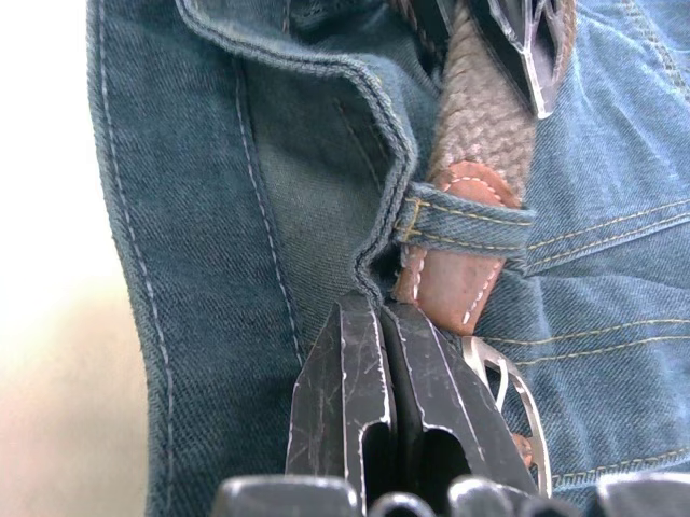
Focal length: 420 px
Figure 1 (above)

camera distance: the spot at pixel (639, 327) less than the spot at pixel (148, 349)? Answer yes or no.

No

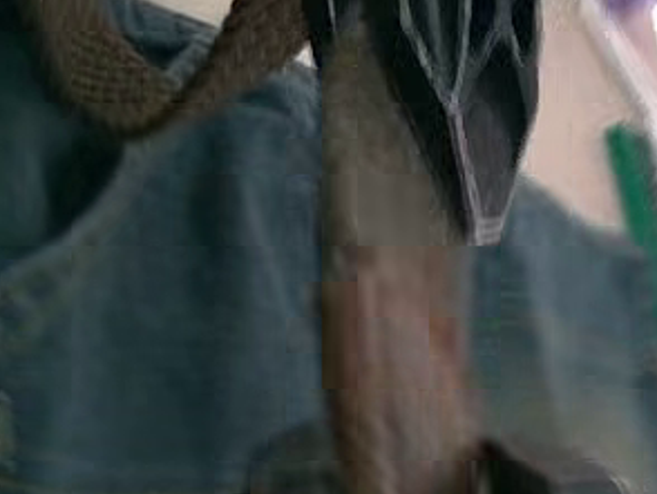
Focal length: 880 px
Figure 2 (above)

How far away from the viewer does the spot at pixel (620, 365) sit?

Roughly 46.5 cm from the viewpoint.

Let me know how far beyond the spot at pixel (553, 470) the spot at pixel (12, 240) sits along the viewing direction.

It's 10.4 cm farther away.

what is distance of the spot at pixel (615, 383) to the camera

Depth: 45.1 cm.

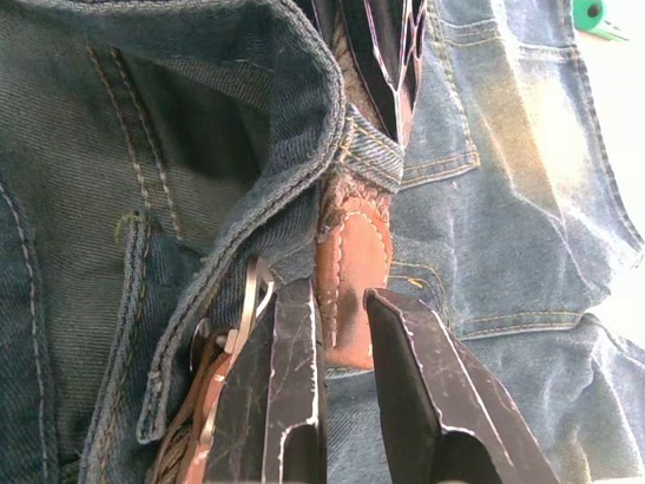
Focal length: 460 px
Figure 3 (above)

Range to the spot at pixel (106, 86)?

Roughly 14.3 cm from the viewpoint.

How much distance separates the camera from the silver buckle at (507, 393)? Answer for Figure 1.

I'd say 10.0 cm.

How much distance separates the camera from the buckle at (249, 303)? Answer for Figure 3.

Depth: 10.7 cm.

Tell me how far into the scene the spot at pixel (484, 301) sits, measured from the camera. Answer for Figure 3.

Approximately 23.9 cm.

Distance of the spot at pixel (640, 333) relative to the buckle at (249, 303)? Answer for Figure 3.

I get 42.7 cm.

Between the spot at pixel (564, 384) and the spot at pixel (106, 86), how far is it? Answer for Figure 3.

I'd say 26.8 cm.

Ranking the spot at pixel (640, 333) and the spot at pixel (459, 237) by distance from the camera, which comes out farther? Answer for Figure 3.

The spot at pixel (640, 333), I'd say.

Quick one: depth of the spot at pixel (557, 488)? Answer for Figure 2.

Close to 7.7 cm.

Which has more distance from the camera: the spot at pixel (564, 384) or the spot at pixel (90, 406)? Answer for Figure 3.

The spot at pixel (564, 384), it's more distant.

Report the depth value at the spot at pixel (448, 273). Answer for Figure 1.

It's about 9.7 cm away.

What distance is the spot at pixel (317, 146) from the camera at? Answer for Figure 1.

The depth is 11.8 cm.

